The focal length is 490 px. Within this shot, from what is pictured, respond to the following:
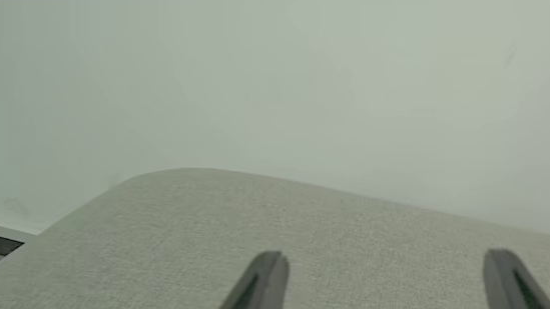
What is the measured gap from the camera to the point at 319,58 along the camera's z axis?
0.634m

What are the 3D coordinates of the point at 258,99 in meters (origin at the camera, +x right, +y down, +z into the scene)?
(-0.021, -0.073, 0.684)

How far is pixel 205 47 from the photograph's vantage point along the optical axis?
0.683 meters

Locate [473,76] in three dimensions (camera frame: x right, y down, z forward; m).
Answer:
(0.237, -0.096, 0.576)

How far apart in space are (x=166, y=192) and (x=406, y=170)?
12.98 inches

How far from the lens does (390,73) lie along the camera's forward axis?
0.609 metres

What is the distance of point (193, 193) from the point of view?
1.482 ft

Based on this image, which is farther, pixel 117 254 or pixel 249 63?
pixel 249 63

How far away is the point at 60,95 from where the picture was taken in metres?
0.785

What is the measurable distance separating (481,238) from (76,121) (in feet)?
2.052

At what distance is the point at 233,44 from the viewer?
667 mm

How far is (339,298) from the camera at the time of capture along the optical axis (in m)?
0.305

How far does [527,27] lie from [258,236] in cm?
40.0

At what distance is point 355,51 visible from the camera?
616mm

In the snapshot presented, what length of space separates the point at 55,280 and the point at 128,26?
17.76 inches

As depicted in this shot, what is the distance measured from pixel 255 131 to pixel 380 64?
0.648ft

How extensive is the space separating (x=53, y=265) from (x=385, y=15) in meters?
0.435

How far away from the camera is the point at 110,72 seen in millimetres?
742

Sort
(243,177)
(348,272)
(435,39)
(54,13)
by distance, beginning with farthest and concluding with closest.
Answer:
(54,13) > (435,39) > (243,177) > (348,272)

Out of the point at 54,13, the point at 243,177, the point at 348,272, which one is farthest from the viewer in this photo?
the point at 54,13

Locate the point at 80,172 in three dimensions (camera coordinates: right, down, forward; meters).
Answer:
(-0.297, 0.031, 0.832)

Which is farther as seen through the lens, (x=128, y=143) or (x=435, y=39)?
(x=128, y=143)

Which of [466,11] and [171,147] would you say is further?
[171,147]
